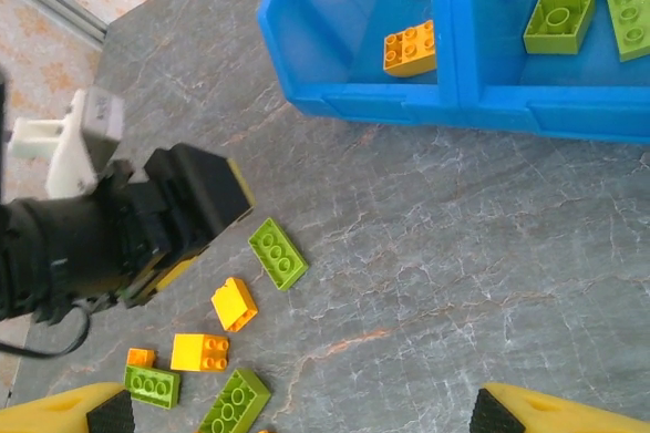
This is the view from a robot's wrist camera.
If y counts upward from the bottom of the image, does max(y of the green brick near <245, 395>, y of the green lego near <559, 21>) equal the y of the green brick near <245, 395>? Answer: no
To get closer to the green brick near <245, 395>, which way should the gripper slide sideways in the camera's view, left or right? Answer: left
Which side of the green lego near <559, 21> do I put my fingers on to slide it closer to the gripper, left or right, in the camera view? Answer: right
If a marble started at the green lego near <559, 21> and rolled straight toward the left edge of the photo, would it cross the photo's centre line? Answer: yes
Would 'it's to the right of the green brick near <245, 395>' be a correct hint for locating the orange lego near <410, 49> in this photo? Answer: yes
